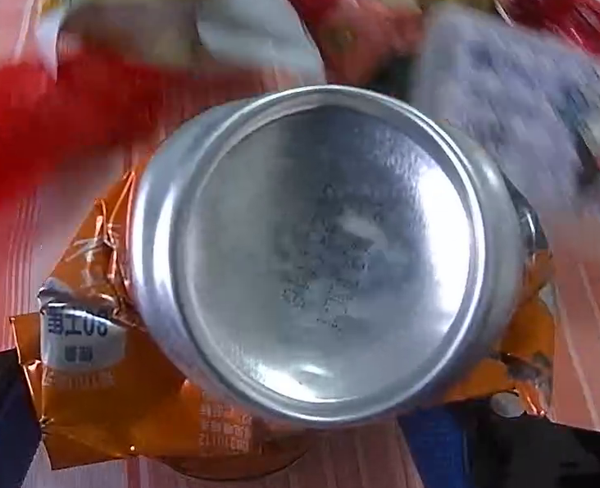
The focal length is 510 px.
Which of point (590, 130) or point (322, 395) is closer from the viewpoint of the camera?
point (322, 395)

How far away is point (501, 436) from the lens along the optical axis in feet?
0.246

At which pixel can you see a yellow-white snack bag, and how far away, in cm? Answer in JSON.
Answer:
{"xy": [161, 3], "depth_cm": 12.3}

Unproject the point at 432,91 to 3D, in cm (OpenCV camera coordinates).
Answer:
(3.7, -4.0, 13.0)

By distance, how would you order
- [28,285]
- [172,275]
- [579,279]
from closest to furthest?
[172,275], [28,285], [579,279]

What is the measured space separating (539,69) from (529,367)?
0.094 m

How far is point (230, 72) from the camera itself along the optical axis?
0.144 m

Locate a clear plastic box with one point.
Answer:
(554, 126)

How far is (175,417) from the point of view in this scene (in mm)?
79

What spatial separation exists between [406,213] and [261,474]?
70 millimetres

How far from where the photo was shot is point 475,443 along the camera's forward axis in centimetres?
7.6

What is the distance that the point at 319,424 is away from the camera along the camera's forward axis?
0.069m

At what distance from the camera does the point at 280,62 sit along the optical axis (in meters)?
0.142

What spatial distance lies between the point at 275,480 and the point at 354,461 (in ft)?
0.065

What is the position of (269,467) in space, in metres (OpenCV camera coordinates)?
(-0.005, 0.050, 0.104)

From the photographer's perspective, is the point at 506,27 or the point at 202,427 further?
the point at 506,27

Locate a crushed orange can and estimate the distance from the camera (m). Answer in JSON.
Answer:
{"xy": [312, 257], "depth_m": 0.072}

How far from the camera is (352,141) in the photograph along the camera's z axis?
7.4 cm

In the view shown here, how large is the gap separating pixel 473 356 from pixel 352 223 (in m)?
0.027

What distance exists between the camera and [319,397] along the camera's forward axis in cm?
6.9
